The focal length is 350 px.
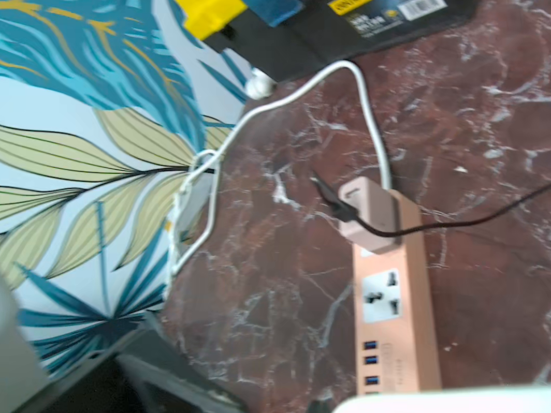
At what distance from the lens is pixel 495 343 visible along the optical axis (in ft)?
0.658

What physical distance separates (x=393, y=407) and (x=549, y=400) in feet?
0.090

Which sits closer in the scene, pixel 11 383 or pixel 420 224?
pixel 11 383

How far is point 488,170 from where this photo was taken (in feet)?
0.806

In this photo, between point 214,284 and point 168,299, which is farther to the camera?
point 168,299

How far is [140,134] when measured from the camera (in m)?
0.650

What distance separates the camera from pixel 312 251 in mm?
377

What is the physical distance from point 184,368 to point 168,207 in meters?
0.537

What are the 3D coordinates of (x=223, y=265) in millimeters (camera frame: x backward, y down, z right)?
(-520, 80, -69)

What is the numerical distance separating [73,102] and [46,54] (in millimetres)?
66

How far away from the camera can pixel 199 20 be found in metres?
0.470

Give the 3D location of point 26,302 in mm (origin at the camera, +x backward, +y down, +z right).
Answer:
(-602, 139, -373)

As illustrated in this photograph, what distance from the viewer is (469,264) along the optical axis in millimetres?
232

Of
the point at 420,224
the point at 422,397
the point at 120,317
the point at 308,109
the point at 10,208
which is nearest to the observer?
the point at 422,397

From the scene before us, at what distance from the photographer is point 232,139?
61.7 centimetres

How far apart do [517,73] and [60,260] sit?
2.175ft

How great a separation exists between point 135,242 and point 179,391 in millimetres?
533

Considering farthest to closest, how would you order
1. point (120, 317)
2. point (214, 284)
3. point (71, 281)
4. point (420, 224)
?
1. point (120, 317)
2. point (71, 281)
3. point (214, 284)
4. point (420, 224)

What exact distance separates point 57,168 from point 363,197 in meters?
0.533

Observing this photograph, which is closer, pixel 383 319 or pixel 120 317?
pixel 383 319

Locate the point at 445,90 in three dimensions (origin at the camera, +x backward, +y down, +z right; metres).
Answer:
(-0.305, -0.100, 0.158)

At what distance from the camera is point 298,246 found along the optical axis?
401 mm

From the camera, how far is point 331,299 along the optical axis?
1.080 feet
